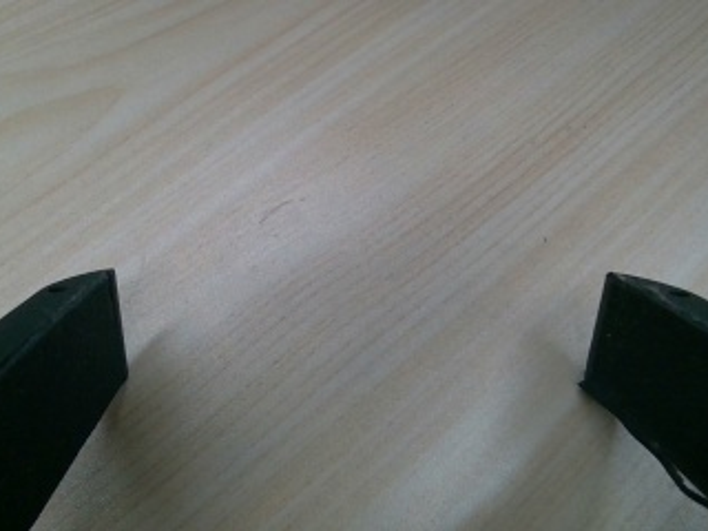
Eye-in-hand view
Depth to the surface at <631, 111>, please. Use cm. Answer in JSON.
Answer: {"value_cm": 13.7}
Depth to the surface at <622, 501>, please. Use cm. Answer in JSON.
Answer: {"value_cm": 9.4}
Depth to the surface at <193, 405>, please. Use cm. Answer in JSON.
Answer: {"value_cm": 9.3}
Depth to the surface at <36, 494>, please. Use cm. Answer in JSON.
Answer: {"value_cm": 5.9}
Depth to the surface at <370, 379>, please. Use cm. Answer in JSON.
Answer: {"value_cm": 9.9}
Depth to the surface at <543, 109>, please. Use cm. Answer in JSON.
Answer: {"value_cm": 13.5}
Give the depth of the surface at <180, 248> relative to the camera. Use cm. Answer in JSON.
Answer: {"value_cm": 10.8}
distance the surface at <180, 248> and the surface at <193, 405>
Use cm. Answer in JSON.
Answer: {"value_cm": 3.6}
